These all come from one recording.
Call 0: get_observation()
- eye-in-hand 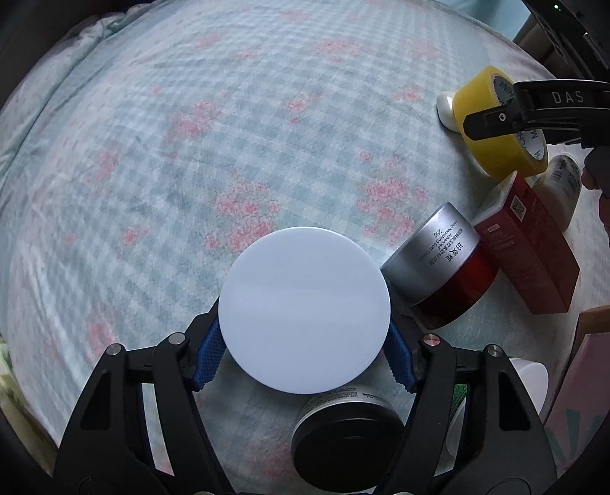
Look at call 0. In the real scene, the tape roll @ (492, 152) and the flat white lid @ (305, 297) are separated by 155mm, point to point.
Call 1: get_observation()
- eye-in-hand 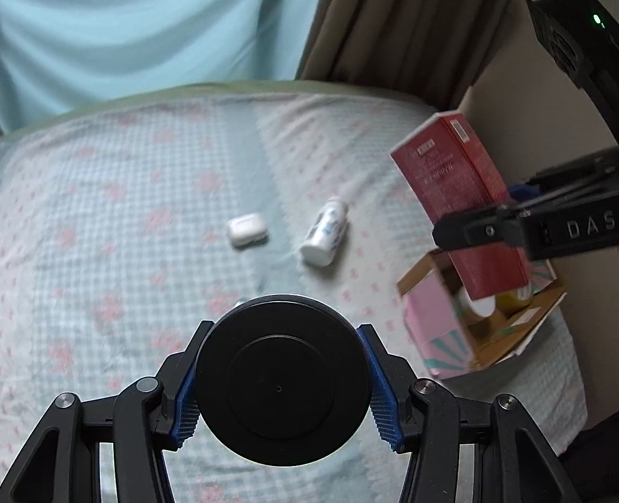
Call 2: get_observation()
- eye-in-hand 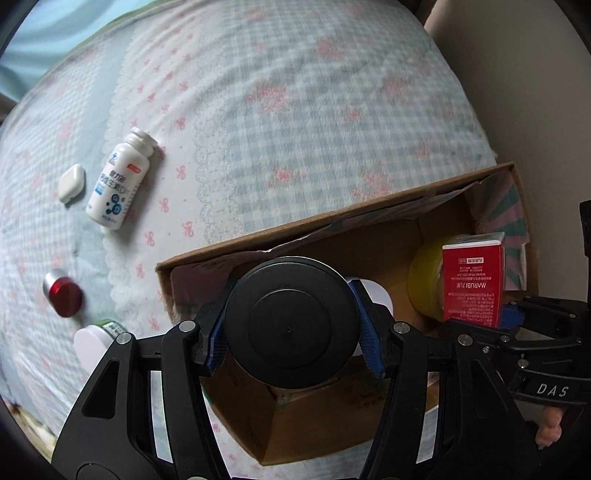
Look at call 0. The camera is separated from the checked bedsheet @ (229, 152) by 149mm.
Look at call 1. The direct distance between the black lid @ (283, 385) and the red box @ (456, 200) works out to 139mm.
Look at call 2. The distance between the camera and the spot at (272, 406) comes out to 169mm.
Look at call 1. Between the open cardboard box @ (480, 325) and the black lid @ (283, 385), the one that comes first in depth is the black lid.
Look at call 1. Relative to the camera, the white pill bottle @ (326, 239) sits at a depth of 412mm.
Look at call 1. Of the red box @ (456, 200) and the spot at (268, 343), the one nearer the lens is the spot at (268, 343).
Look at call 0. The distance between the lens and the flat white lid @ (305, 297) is 85mm.
